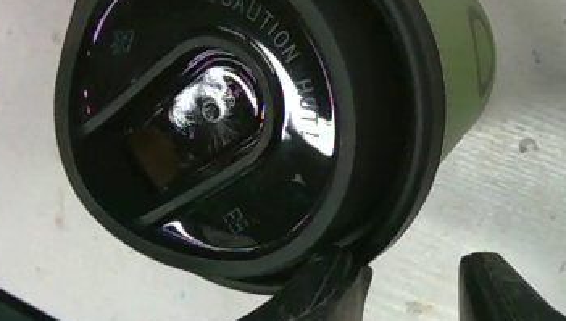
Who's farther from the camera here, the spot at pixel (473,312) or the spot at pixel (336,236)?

The spot at pixel (336,236)

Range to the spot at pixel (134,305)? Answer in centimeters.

36.6 cm

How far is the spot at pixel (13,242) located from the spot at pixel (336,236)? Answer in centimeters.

31.0 cm

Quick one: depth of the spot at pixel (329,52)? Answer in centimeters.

12.7 cm

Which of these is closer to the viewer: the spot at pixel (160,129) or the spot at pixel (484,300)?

The spot at pixel (484,300)

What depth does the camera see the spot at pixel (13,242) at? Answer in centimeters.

40.7 cm

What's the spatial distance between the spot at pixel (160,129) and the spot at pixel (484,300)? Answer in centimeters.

8.1 cm

